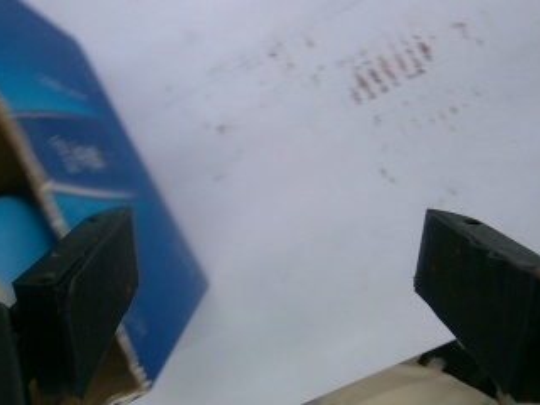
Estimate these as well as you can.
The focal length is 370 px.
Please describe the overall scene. Two dark gripper jaws extend into view from the left and right edges, above a white surface with reddish-brown marks. An open blue cardboard container stands on the left, with something light blue inside it. A pale, beige item is partly visible at the bottom right, beyond the edge of the white surface.
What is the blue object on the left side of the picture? An open cardboard box.
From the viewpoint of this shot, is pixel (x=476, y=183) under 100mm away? no
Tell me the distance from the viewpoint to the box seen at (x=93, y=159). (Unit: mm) 216
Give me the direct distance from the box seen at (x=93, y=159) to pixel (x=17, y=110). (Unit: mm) 62
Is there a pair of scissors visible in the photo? No, there is not.
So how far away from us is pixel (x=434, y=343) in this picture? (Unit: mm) 336
